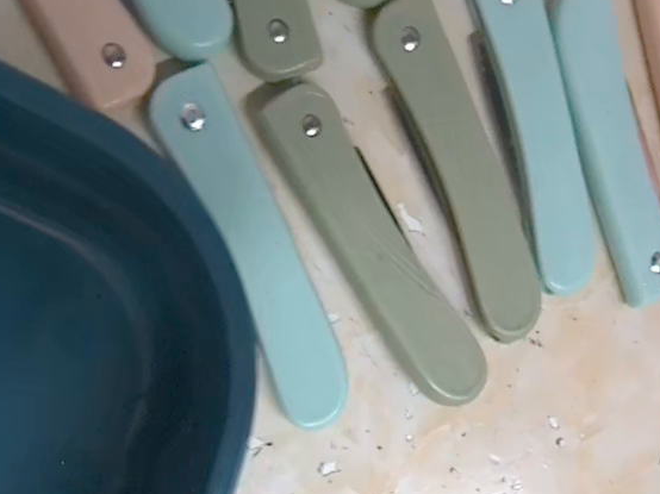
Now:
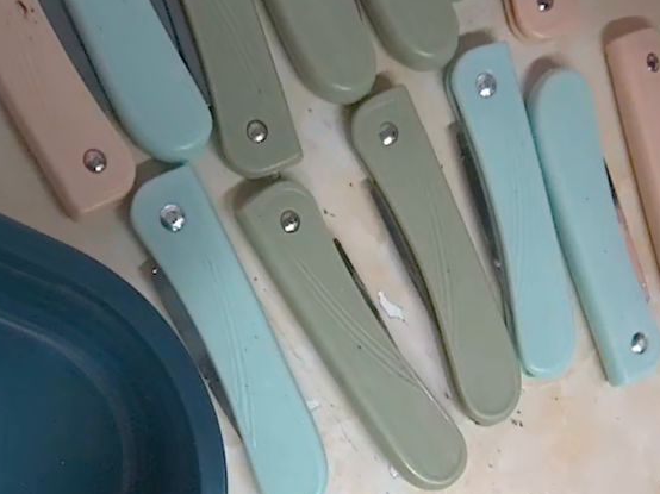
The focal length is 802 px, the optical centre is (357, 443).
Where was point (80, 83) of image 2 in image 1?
out of view
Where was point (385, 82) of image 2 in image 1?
out of view
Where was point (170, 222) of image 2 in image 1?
[190, 121]
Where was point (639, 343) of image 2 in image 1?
[657, 263]
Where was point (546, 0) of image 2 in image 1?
out of view
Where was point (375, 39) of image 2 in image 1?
out of view
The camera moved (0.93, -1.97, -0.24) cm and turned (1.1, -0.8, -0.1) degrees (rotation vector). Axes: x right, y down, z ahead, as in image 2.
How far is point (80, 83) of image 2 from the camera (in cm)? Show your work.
Match in image 1: out of view, so can't triangulate
Depth by eye ≈ 20.4 cm
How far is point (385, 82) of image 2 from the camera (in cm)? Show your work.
Match in image 1: out of view, so can't triangulate
Depth by eye ≈ 23.8 cm
